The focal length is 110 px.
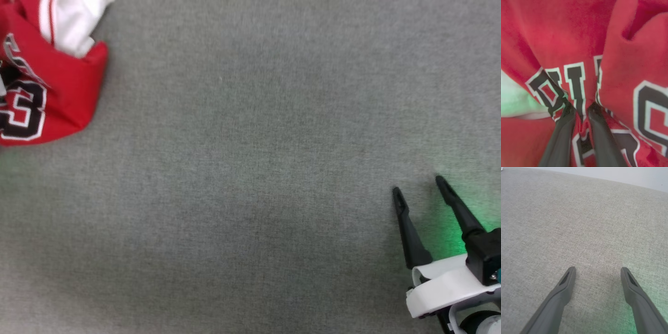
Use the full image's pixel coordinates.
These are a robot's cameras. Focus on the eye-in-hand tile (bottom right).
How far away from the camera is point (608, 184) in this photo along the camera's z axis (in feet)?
0.782

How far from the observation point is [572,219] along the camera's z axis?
0.159 metres

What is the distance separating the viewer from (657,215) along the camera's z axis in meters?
0.158

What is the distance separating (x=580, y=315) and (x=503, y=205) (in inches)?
8.01

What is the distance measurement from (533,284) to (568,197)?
15.1 cm

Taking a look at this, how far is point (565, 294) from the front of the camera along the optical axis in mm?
81

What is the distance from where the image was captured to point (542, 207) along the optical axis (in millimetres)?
182

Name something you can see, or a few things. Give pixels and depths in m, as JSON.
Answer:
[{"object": "pale wall", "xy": [634, 176], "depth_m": 0.406}]

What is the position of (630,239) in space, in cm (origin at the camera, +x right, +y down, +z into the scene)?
(5.4, -1.2, 13.0)

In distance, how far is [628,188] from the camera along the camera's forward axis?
0.741ft

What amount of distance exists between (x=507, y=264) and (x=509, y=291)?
0.096 ft

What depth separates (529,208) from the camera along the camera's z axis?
182 millimetres

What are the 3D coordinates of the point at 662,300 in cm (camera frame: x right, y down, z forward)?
(6.5, 4.2, 8.8)

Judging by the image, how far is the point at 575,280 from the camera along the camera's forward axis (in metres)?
0.106

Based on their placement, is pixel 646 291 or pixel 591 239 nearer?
pixel 646 291

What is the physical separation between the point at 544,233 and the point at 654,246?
0.129 metres

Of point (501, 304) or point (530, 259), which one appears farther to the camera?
point (530, 259)

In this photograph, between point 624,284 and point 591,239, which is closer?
point 624,284
